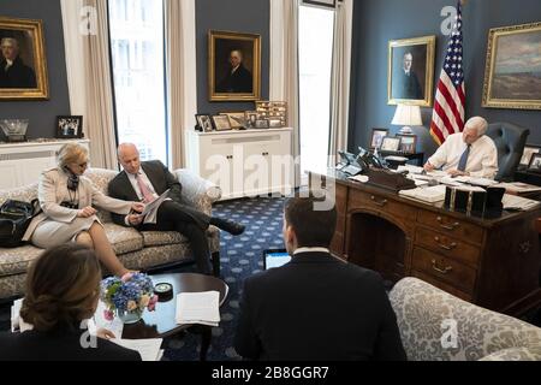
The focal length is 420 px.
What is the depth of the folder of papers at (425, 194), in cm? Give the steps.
Edge pixels: (399, 194), (445, 190)
Physical span ≈ 32.2 cm
Apparent span = √((445 - 399)² + (194 - 190)²) = 46 px
Distance from the camera = focal length × physical span / apparent span = 420 × 32.2 / 46 = 294.0 cm
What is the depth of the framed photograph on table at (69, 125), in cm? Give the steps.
Edge pixels: (56, 126), (82, 126)
Physical span ≈ 29.0 cm
Apparent span = 82 - 56 = 26 px
Distance from the camera = focal length × physical span / apparent span = 420 × 29.0 / 26 = 468.5 cm
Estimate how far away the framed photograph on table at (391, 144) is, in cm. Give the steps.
Edge pixels: (381, 144), (399, 144)
Physical span ≈ 25.3 cm
Apparent span = 399 - 381 = 18 px
Distance from the camera = focal length × physical span / apparent span = 420 × 25.3 / 18 = 590.3 cm
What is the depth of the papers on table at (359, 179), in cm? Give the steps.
Edge pixels: (348, 176), (368, 180)
Physical span ≈ 16.1 cm
Apparent span = √((368 - 348)² + (180 - 176)²) = 20 px
Distance from the camera = focal length × physical span / apparent span = 420 × 16.1 / 20 = 338.1 cm
